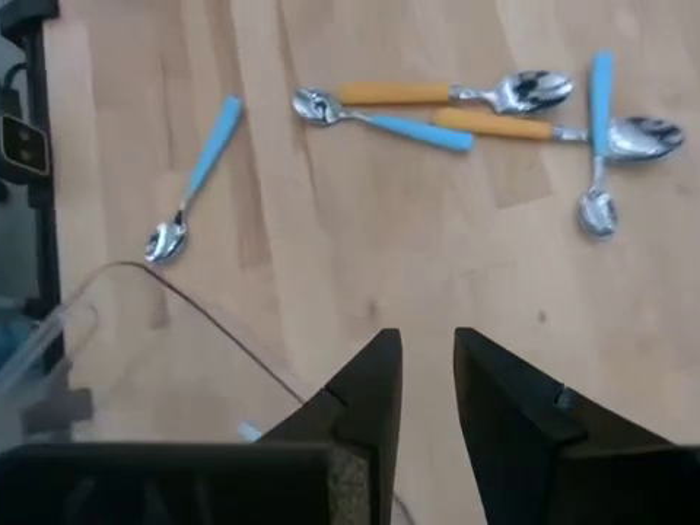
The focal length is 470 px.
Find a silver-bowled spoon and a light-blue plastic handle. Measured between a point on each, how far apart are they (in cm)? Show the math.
Silver-bowled spoon: pixel (168, 238), depth: about 38.7 cm
Light-blue plastic handle: pixel (451, 139), depth: about 38.5 cm
Offset across the image: about 24.7 cm
Depth offset = 38.7 - 38.5 = 0.2 cm
Distance = sqrt(offset across the image^2 + depth offset^2) = sqrt(24.7^2 + 0.2^2) = 24.7 cm
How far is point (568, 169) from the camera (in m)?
0.378
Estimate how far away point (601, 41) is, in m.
0.396
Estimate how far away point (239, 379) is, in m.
0.373
